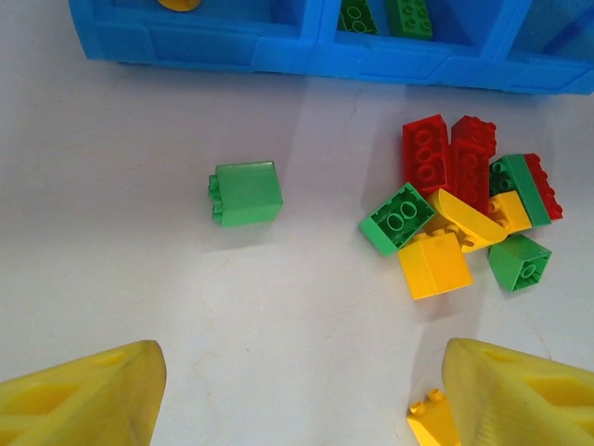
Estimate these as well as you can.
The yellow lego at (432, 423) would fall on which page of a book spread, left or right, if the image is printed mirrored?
left
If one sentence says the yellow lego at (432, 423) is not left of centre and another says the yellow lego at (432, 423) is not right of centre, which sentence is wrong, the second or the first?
the second
